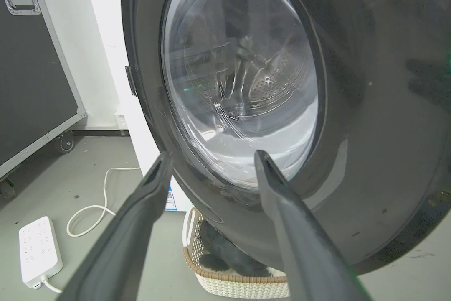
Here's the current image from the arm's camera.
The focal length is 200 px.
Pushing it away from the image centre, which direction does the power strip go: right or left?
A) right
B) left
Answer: B)
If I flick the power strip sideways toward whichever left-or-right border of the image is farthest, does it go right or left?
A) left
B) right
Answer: B)
